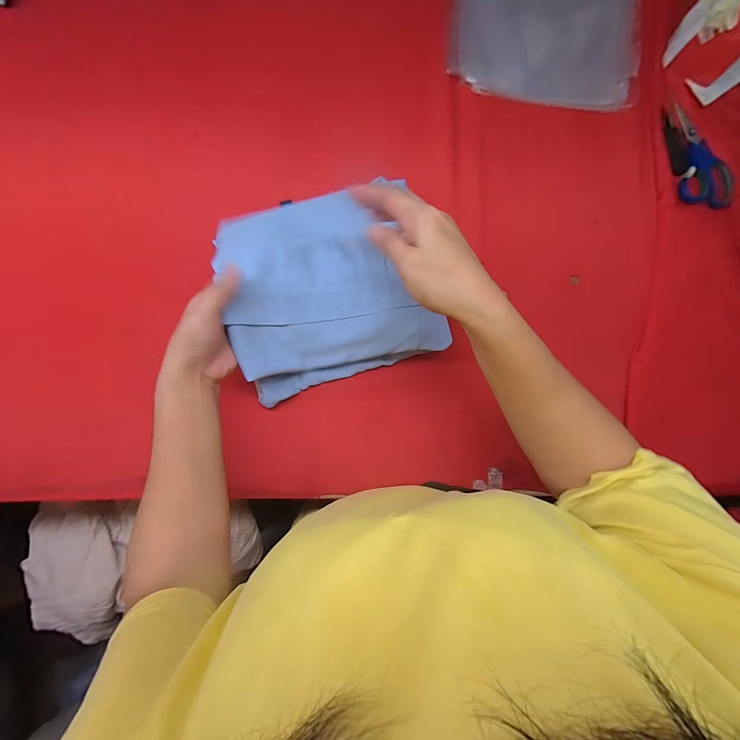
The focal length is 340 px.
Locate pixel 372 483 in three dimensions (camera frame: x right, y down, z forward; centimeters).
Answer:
(0.3, 15.0, 44.5)

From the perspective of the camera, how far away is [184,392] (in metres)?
0.313

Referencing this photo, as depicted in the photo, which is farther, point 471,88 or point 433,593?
point 471,88

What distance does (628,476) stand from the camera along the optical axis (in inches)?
10.10

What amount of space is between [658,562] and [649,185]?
503mm

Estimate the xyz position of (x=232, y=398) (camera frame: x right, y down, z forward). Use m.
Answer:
(-0.165, 0.035, 0.404)

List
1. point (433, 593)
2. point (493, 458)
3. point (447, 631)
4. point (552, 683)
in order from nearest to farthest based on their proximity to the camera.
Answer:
point (552, 683)
point (447, 631)
point (433, 593)
point (493, 458)

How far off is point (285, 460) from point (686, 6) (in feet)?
2.670

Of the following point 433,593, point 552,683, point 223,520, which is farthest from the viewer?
point 223,520

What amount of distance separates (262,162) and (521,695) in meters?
0.698

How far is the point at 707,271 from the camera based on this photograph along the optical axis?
45.2 cm

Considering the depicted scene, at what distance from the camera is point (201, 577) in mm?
299

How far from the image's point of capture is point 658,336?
451 millimetres

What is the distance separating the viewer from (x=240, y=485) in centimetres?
41.3

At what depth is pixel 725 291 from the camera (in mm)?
457

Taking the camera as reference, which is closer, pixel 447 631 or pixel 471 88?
pixel 447 631

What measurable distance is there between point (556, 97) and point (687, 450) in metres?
0.506

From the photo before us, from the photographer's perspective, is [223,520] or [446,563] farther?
[223,520]

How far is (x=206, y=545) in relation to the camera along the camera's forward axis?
0.305 meters

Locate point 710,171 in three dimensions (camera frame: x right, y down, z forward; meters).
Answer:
(0.469, -0.274, 0.461)

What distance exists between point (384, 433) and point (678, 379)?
40.1 centimetres

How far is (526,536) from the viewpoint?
0.208 meters

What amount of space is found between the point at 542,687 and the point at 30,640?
1.659 m
